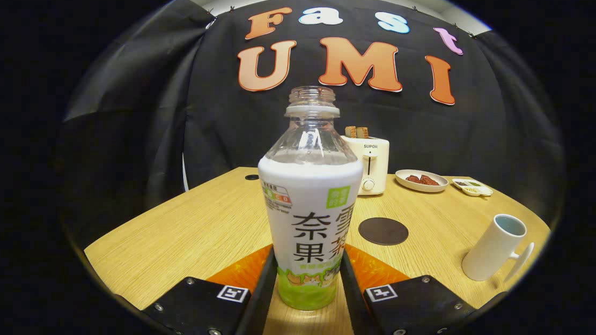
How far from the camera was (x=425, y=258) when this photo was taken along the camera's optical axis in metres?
0.161

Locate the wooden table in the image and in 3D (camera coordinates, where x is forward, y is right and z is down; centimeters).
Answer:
(186,232), at (24.9, -20.2, 12.9)

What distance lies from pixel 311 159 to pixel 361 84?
697mm

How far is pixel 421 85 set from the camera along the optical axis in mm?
552

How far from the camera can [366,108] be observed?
2.069ft

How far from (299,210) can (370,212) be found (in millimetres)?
277

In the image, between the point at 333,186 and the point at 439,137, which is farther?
the point at 439,137

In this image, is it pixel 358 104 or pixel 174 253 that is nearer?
pixel 174 253

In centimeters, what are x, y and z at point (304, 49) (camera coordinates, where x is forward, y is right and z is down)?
(61.4, 1.7, -61.0)

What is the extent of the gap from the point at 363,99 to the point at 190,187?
1030 millimetres

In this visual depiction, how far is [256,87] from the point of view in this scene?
2.313 feet

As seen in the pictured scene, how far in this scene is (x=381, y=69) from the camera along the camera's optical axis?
1.874 ft

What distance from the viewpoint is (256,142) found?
77.4 centimetres

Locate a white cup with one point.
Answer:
(492, 248)

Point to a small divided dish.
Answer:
(472, 187)

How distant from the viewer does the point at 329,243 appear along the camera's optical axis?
91 mm

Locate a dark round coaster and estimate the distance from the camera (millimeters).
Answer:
[383,231], 240 millimeters

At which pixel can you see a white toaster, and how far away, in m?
(369, 165), 0.381 m

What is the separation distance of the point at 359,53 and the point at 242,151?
73.9cm

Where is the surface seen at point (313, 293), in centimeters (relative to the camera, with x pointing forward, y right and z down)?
(10.6, 1.0, 11.7)

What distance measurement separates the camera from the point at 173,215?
30.0 cm

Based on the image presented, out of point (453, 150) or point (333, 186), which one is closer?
point (333, 186)
